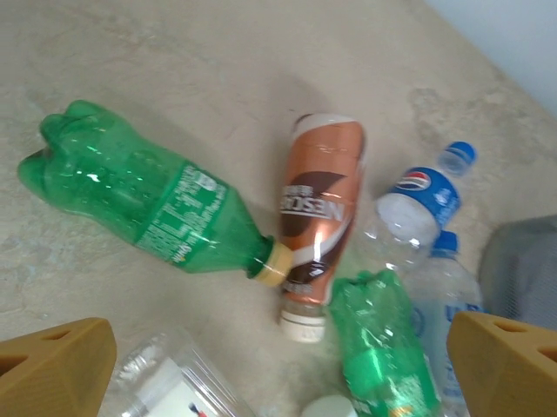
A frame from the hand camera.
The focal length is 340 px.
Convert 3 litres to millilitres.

Three litres is 3000 millilitres.

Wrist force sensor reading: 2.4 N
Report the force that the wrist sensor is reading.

The wrist sensor reads 2.4 N.

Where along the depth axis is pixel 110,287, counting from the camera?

21.3 cm.

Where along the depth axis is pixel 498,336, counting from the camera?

7.3 cm.

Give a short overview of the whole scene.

Several plastic drink bottles, including green, brown and clear ones, lie scattered on a pale, stained surface. Two tan gripper fingers reach in from the left and right edges, and a dark grey object sits at the right.

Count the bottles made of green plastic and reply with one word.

Two

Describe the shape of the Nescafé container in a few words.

A long, slim cylinder

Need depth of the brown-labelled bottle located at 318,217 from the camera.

23.2 cm.

